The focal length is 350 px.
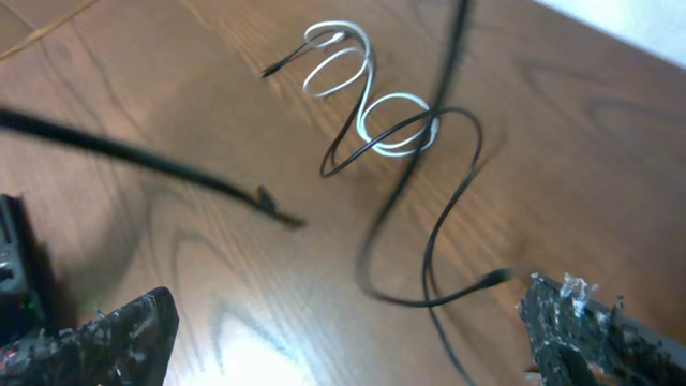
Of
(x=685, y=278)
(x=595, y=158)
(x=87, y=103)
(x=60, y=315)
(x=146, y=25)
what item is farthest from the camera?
(x=146, y=25)

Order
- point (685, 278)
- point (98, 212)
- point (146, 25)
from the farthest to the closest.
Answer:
point (146, 25) → point (98, 212) → point (685, 278)

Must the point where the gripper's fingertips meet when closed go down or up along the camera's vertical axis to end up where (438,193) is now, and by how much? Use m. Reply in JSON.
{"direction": "up", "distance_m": 0.032}

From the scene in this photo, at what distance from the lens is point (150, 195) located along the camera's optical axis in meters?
0.46

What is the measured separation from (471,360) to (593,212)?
192mm

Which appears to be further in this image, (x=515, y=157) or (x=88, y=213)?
(x=88, y=213)

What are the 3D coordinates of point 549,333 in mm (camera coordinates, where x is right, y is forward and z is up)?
(51, 83, -35)

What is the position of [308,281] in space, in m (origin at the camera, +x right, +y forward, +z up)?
(-0.034, 0.373, -0.097)

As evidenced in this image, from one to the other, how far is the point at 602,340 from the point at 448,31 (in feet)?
1.63

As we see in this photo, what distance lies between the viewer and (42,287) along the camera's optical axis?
0.42m

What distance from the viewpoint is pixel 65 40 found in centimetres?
65.9

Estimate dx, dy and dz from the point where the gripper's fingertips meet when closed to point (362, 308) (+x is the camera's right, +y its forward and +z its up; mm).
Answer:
(24, 256, -83)

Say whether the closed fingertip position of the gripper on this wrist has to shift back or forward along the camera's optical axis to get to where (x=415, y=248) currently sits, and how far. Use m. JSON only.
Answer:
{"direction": "forward", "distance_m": 0.271}

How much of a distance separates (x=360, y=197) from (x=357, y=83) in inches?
6.75

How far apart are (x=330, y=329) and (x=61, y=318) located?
329mm

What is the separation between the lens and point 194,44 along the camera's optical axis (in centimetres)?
57.7

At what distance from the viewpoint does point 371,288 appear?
1.172 ft

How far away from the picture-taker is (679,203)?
33.5 centimetres

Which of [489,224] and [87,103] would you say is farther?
[87,103]

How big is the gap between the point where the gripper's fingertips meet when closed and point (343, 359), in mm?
272

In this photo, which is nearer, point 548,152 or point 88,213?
point 548,152

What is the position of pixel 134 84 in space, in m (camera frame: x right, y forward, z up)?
(-0.336, 0.565, 0.176)

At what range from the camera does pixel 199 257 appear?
41.0 cm

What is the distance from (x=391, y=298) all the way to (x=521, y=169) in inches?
7.85

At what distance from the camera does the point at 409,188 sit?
39.5 centimetres

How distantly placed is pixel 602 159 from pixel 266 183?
379 mm

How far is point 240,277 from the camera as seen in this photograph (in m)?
0.39
